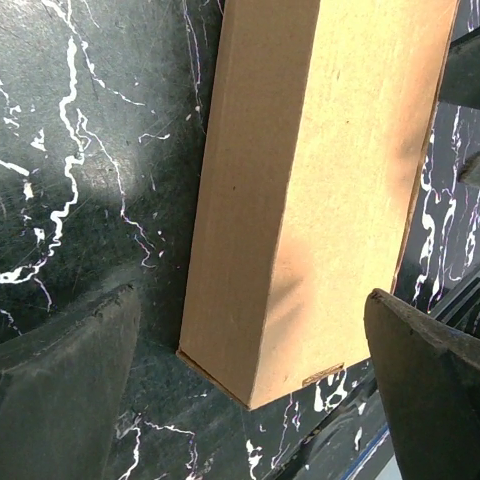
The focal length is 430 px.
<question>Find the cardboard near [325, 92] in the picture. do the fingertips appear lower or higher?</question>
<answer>lower</answer>
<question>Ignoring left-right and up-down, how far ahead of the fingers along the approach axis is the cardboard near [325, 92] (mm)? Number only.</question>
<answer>48</answer>
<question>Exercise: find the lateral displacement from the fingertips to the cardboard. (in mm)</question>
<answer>25 right</answer>
